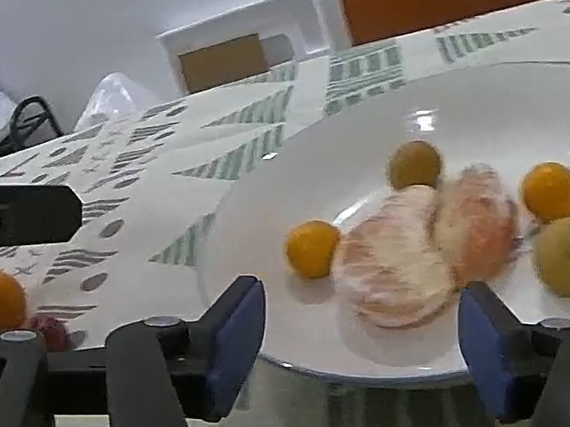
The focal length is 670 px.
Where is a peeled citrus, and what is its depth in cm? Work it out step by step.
Pixel: (418, 249)
Endpoints: (330, 272), (438, 252)
Size in pixels = √((438 − 330)² + (272 − 252)²) = 110 px
Physical size ≈ 4.1 cm
Distance from the camera = focal length × physical size ÷ size in pixels = 670 × 4.1 ÷ 110 = 25.0 cm
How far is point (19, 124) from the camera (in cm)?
183.9
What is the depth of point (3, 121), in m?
1.82
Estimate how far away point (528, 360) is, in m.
0.09
